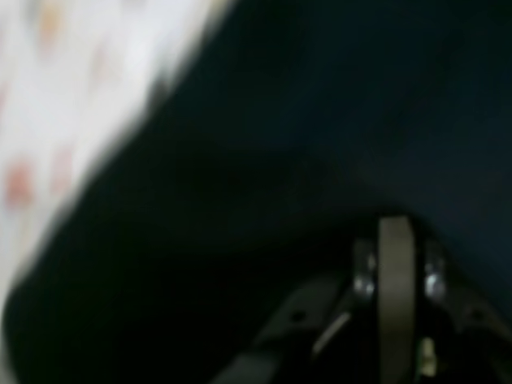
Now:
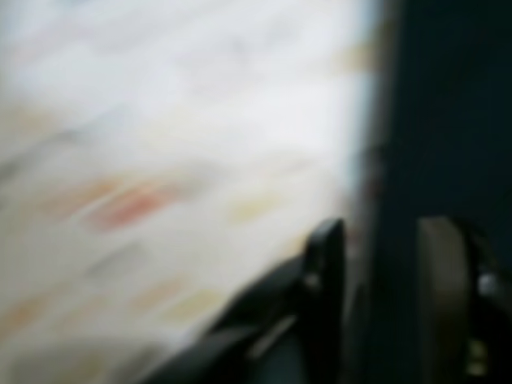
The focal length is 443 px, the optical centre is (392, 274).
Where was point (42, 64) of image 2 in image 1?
out of view
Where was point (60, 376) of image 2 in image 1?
out of view
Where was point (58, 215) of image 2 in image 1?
out of view
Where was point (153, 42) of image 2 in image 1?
out of view
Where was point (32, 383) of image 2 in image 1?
out of view
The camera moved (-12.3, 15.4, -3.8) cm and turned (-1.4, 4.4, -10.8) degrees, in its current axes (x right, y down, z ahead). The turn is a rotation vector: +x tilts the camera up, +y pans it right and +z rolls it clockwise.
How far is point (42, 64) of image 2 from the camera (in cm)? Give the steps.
Same point in image 1: out of view, so can't triangulate
Estimated depth ≈ 14.1 cm
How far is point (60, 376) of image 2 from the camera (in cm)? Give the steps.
Same point in image 1: out of view, so can't triangulate
Estimated depth ≈ 13.3 cm
